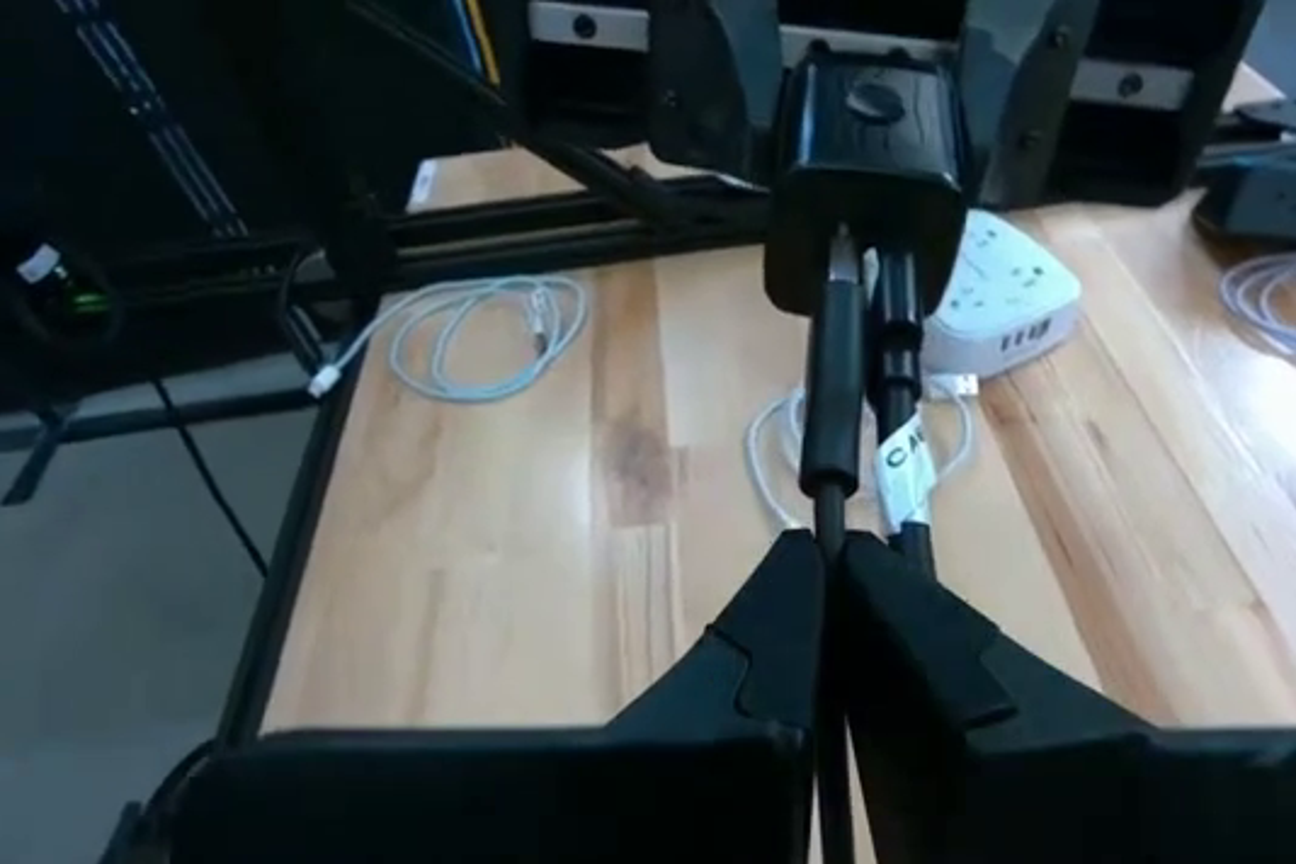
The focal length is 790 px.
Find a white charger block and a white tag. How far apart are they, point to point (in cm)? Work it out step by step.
White charger block: at (1001, 324), depth ≈ 45.6 cm
White tag: at (904, 459), depth ≈ 10.8 cm
Gap in the image plane ≈ 13.3 cm
Depth gap = 45.6 − 10.8 = 34.8 cm
Straight-line distance = √(gap in the image plane² + depth gap²) = √(13.3² + 34.8²) = 37.3 cm
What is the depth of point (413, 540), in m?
0.43
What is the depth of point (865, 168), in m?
0.12
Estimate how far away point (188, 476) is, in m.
1.57
